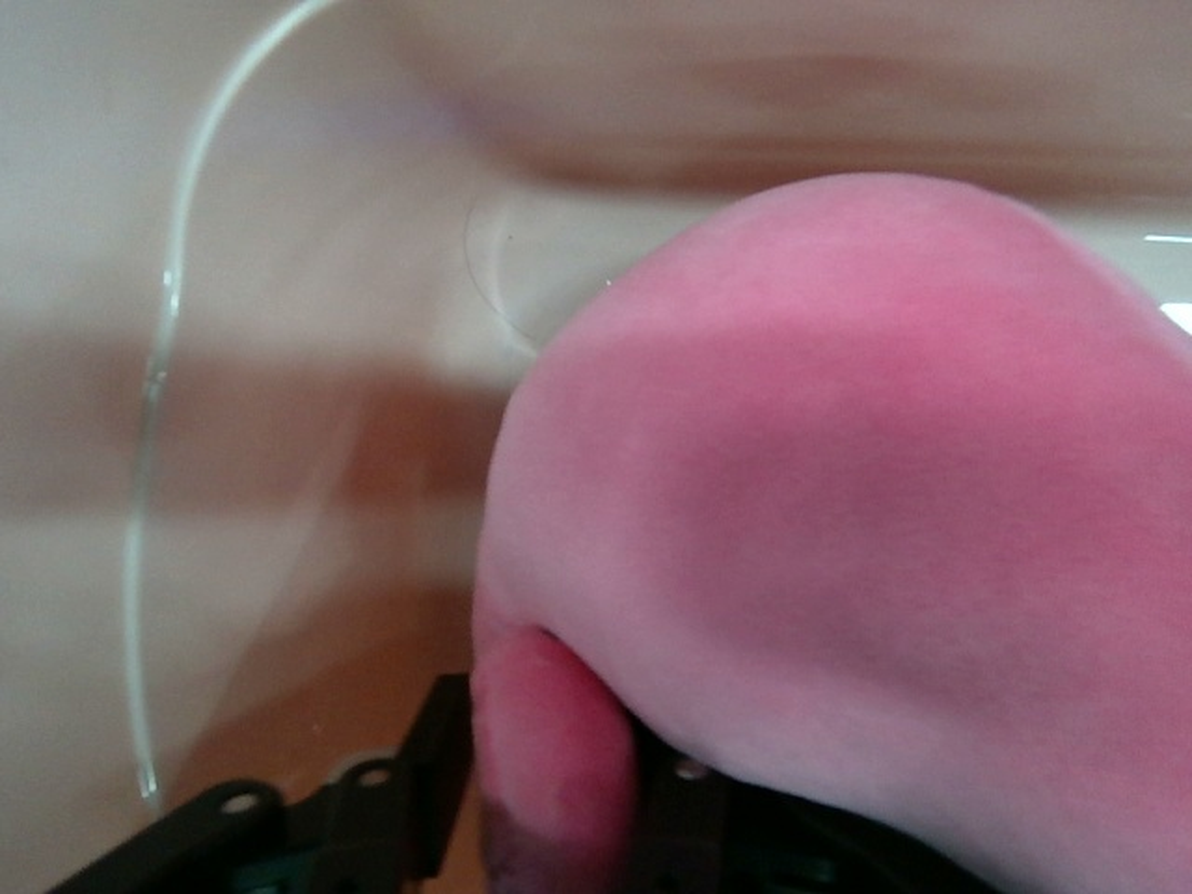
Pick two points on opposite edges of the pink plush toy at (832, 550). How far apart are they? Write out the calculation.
Actual size ≈ 9.3 cm
Endpoints: (832, 177), (832, 803)
Size in the image = 803 - 177 = 626 px
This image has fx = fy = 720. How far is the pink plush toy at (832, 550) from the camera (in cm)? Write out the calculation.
Distance = focal length × actual size / size in the image = 720 × 9.3 / 626 = 10.7 cm
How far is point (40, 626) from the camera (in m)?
0.112
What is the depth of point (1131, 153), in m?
0.147
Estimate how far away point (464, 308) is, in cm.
18.6
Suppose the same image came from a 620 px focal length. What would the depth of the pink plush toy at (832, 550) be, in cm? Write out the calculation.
Distance = focal length × actual size / size in the image = 620 × 9.3 / 626 = 9.2 cm
